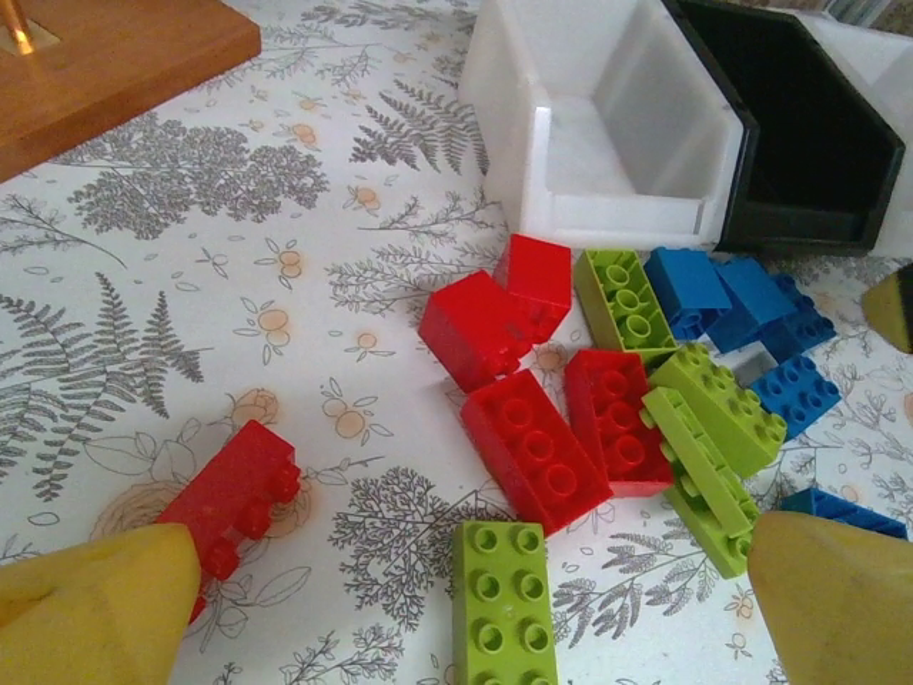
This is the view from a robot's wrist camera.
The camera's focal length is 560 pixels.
Question: Consider two statements: the lime green lego at column 502, row 610 is to the right of the blue lego at column 682, row 277, and the lime green lego at column 502, row 610 is to the left of the blue lego at column 682, row 277. Which statement fails, the first claim or the second claim? Format: JSON
Answer: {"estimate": "the first claim"}

Question: To crop this photo so the lime green lego at column 502, row 610 is cut out but the blue lego at column 682, row 277 stays in, which side should be trimmed: right or left? Format: JSON
Answer: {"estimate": "left"}

Question: If this photo were rotated 180 degrees, would the floral table cover at column 223, row 264 end up left of centre? Format: JSON
Answer: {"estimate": "no"}

